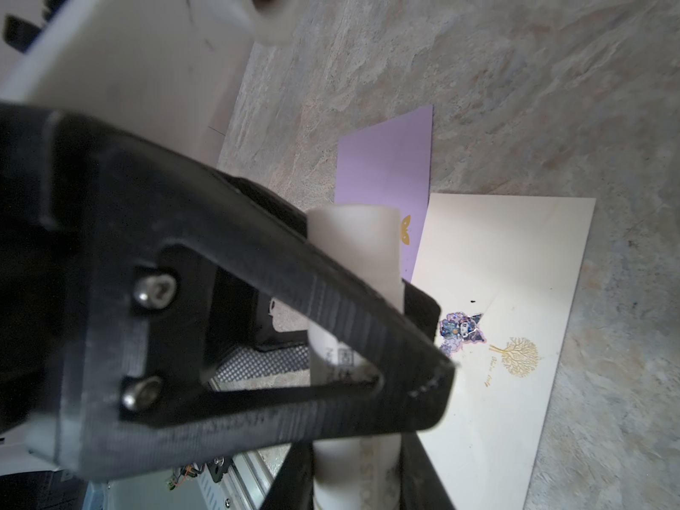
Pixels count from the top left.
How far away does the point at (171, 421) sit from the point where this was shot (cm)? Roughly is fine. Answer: ~6 centimetres.
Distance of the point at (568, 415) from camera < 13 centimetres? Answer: Nope.
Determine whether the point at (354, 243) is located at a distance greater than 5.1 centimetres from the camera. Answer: Yep.
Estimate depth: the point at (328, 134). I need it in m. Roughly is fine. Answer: ~0.37 metres.
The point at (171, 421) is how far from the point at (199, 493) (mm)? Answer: ~493 millimetres.
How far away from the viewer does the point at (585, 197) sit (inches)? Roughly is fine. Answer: ~7 inches.
